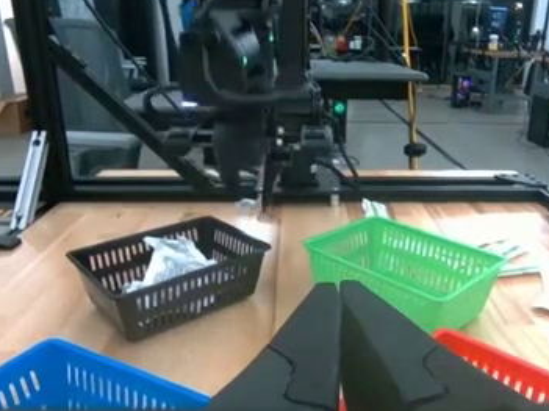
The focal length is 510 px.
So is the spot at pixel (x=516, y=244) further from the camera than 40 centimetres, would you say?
yes
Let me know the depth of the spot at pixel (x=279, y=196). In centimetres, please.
about 76.8 centimetres
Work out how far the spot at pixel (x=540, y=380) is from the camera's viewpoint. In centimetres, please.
about 29.4 centimetres
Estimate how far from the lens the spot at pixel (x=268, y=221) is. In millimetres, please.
about 694 millimetres
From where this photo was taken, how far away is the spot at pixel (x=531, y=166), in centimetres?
about 330.7 centimetres
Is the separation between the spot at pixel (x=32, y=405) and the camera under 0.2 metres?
no
